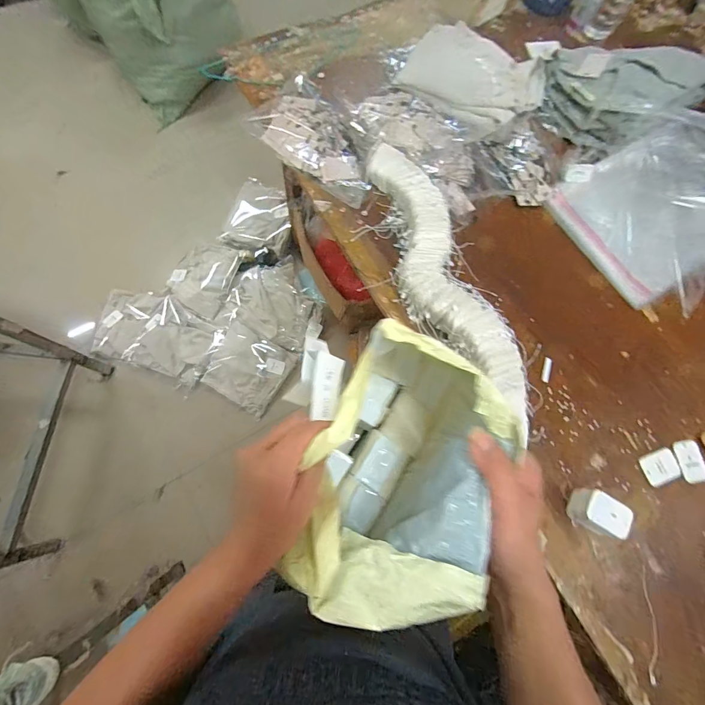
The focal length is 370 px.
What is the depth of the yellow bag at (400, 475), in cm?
32.4
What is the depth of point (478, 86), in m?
0.816
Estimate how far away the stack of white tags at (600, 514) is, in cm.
60.8
